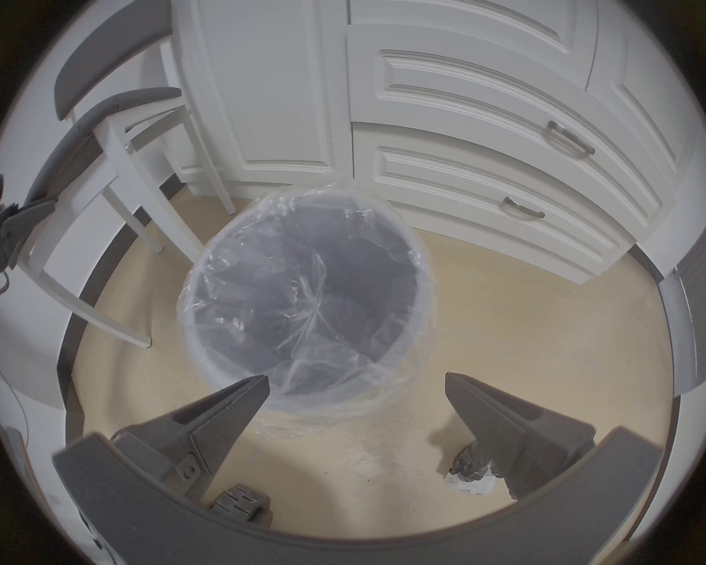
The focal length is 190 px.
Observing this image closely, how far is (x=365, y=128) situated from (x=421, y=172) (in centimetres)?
14.7

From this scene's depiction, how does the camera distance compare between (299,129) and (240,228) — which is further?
(299,129)

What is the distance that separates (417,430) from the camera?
0.899 feet

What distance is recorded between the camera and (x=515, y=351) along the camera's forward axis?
1.079 ft

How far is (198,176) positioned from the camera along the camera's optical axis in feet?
1.791

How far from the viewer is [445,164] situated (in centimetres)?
32.5

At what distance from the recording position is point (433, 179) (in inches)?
14.23

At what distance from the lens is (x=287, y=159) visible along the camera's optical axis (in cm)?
42.6

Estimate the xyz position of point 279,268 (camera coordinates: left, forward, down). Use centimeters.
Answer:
(9.2, 22.8, -1.8)

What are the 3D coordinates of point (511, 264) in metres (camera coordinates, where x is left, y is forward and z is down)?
(-0.446, 0.441, -0.051)

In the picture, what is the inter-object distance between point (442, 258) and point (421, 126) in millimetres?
304

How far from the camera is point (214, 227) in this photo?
21.57 inches

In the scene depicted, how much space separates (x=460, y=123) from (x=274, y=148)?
0.424m

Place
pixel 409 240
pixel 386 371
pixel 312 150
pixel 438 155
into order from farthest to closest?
pixel 312 150
pixel 438 155
pixel 409 240
pixel 386 371

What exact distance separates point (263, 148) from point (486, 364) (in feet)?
2.393

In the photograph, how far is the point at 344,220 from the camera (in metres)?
0.198

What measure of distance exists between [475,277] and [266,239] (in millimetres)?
460

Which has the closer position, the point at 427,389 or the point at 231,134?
the point at 427,389

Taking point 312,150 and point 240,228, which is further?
point 312,150

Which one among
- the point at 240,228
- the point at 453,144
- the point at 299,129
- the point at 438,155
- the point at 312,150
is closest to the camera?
the point at 240,228

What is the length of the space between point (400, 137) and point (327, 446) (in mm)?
581

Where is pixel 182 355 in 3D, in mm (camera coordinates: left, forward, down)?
(403, 340, 171)

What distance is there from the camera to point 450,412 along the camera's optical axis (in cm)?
28.5
